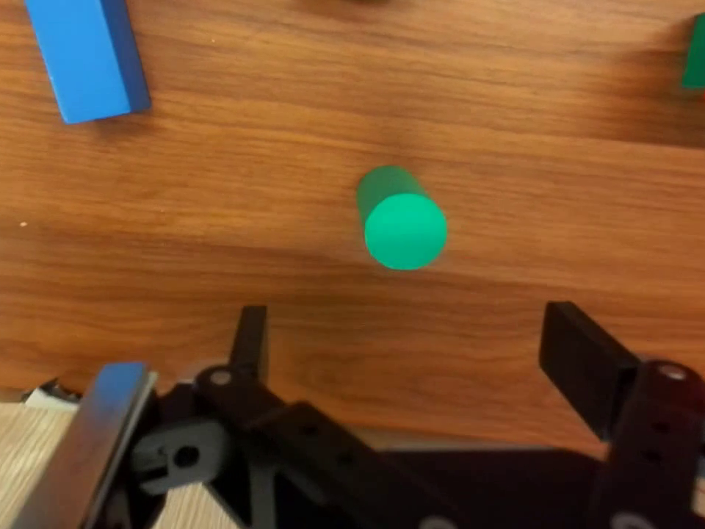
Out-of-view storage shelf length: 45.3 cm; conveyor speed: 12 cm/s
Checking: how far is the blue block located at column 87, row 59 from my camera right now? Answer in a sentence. I'd say 7.9 in.
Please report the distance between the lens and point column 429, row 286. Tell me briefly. Depth: 10.5 in.
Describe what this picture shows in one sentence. An open black gripper is held over a wood-grain surface with a green cylinder near the middle, a blue block at the upper left and part of another green object at the right edge.
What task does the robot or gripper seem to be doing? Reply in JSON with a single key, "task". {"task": "positioning an open gripper near objects on a table, possibly to pick one up"}
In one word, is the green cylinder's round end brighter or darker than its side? Brighter
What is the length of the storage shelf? 45.3 cm
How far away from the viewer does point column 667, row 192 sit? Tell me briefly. Around 10.0 in.
